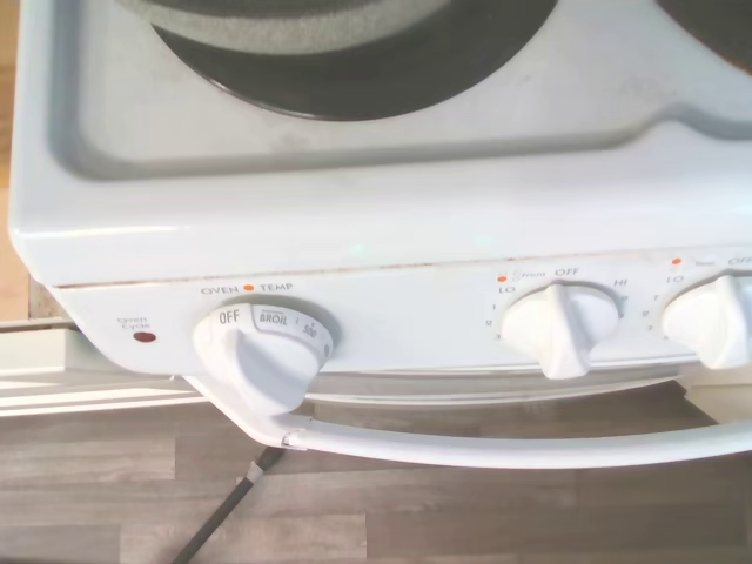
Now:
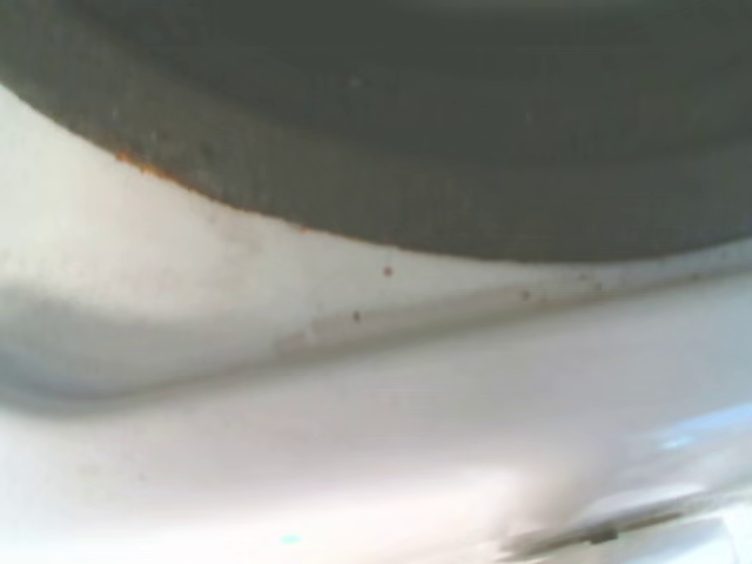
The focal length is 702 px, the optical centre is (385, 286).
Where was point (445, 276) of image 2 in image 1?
out of view
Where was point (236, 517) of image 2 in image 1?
out of view
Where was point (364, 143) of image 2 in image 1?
out of view
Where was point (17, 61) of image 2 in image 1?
[701, 20]
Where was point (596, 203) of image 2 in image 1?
out of view
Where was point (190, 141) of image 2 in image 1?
out of view
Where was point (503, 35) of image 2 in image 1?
out of view
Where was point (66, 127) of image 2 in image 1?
[709, 46]
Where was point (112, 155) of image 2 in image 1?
[723, 58]
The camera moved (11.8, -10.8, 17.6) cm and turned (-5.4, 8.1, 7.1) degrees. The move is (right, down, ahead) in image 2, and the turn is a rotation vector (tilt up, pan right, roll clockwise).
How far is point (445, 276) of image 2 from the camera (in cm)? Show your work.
In image 1: out of view, so can't triangulate
Estimated depth ≈ 10.7 cm
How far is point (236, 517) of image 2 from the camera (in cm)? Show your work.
In image 1: out of view, so can't triangulate
Estimated depth ≈ 9.3 cm
